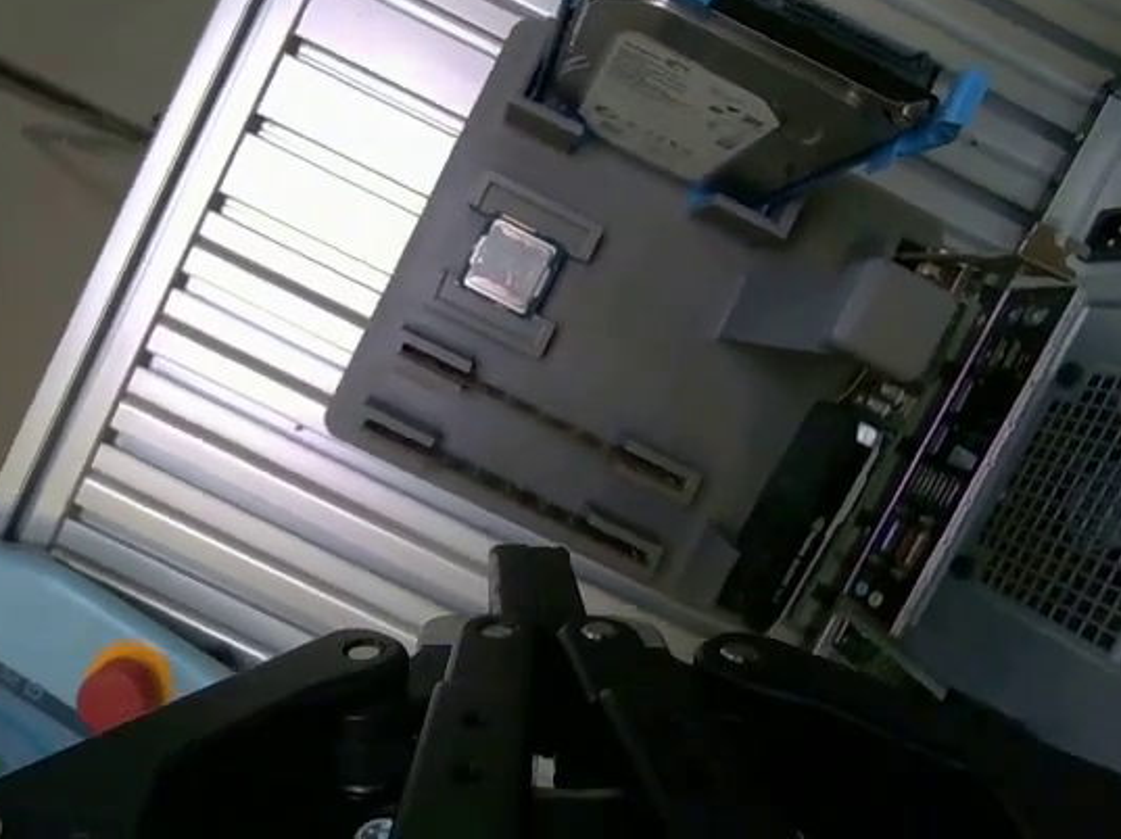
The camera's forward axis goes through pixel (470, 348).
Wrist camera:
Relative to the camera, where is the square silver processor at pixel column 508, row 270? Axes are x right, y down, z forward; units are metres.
(0.016, -0.034, 0.358)
